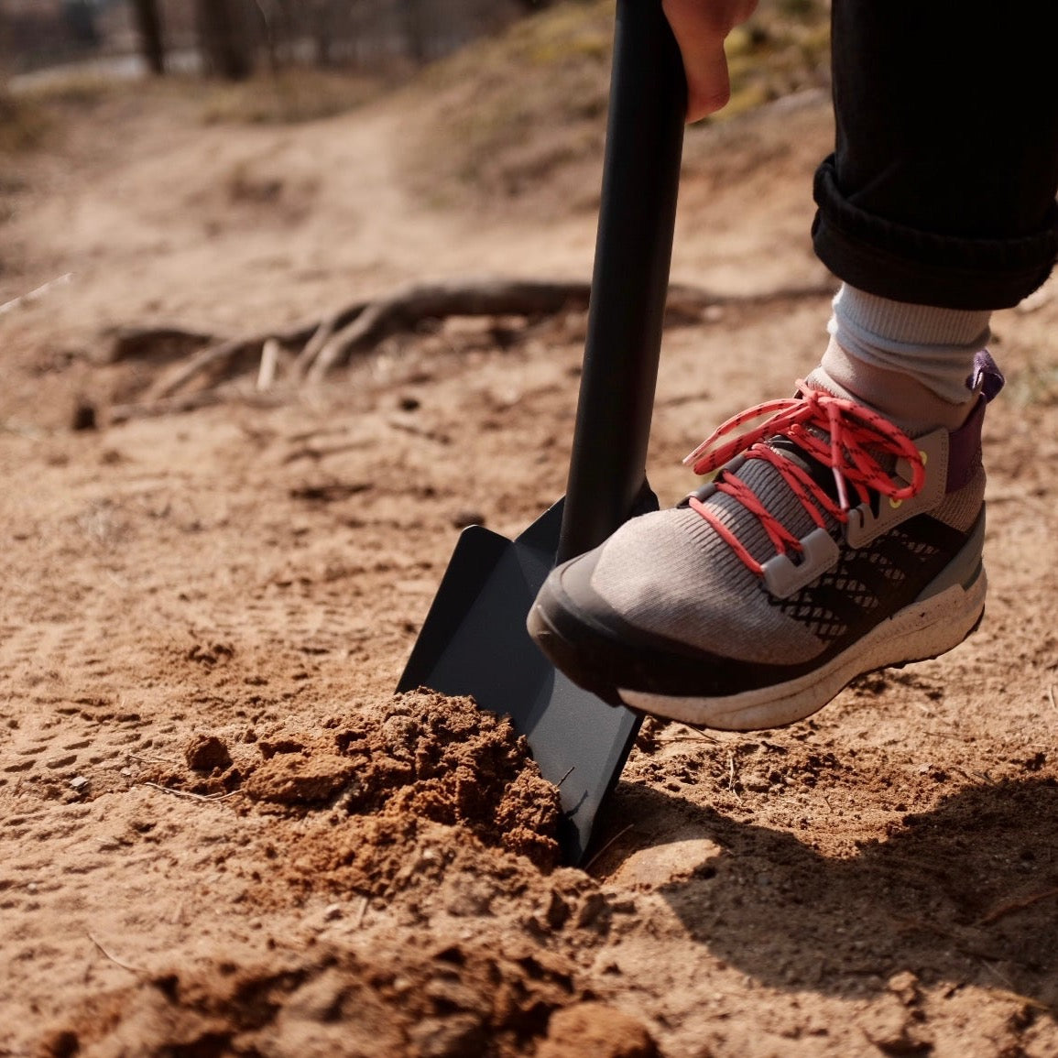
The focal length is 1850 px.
The depth at the exposed tree root is 2384mm.
From the ribbed sock cuff at (910, 339) to the exposed tree root at (364, 332) it is 1464mm.
The rubber outsole at (804, 690) lies at roughly 1008mm from the camera.
